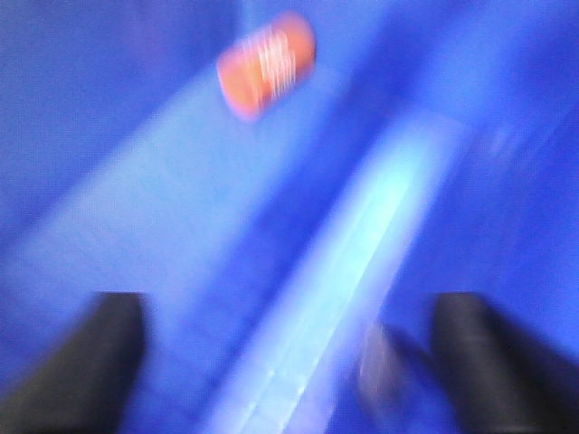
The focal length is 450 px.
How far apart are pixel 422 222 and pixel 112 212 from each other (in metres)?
0.238

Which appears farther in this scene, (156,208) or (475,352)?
(156,208)

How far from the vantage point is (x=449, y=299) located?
105 millimetres

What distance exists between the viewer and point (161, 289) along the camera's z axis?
319 mm

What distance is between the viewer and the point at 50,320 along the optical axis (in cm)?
30.3

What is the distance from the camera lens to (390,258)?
0.337 metres

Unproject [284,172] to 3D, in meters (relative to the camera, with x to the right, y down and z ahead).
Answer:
(-0.003, -0.026, 0.388)

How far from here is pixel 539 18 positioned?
361 mm

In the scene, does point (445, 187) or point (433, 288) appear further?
point (445, 187)

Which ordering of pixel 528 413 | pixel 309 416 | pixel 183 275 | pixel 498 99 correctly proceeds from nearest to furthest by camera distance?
pixel 528 413, pixel 309 416, pixel 183 275, pixel 498 99

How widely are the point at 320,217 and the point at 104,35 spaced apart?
0.202 meters

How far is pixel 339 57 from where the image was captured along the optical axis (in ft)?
1.212

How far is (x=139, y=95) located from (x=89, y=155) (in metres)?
0.064

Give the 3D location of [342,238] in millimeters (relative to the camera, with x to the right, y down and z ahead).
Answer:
(41, 27, 348)

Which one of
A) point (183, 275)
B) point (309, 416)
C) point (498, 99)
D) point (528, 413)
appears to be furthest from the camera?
point (498, 99)

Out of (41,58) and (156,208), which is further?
(156,208)

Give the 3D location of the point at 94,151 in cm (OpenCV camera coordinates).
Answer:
(-14.0, -3.7, 33.4)

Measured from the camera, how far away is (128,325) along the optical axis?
99 mm

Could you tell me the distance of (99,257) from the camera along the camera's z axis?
329 millimetres

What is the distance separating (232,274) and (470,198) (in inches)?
7.97

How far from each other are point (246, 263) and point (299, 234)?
4.7cm

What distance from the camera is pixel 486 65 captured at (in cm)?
34.5

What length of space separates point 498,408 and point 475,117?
365 millimetres
